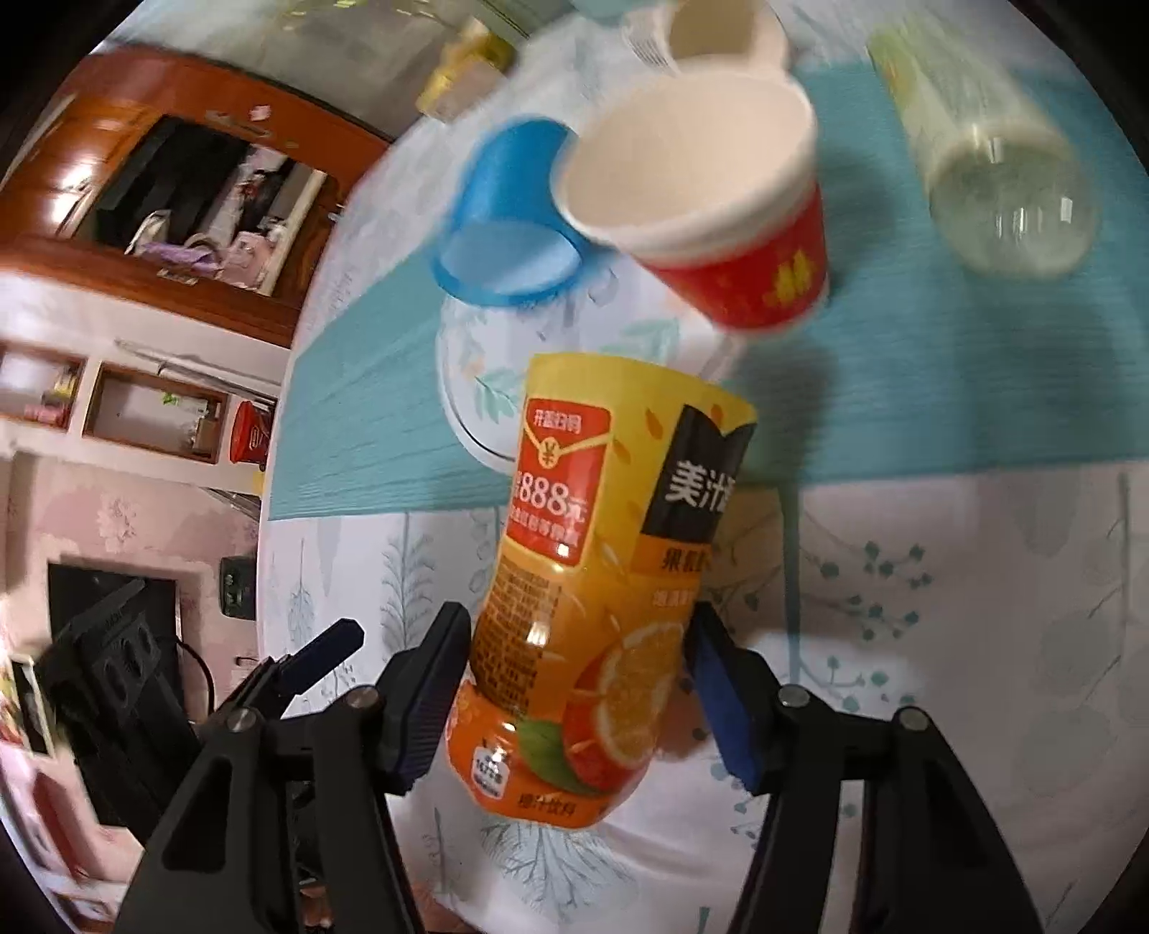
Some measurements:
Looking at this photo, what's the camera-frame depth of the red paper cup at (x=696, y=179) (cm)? Along the camera's viewing axis, the red paper cup at (x=696, y=179) is 8.1 centimeters out.
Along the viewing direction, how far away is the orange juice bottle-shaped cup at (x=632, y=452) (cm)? The z-distance from the camera to the orange juice bottle-shaped cup at (x=632, y=452) is 9.0 centimeters.
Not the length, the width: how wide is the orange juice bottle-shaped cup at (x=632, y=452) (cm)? The span of the orange juice bottle-shaped cup at (x=632, y=452) from edge to edge is 4.9 centimeters.
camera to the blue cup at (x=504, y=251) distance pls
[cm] The blue cup at (x=504, y=251) lies at roughly 17.2 centimeters from the camera.
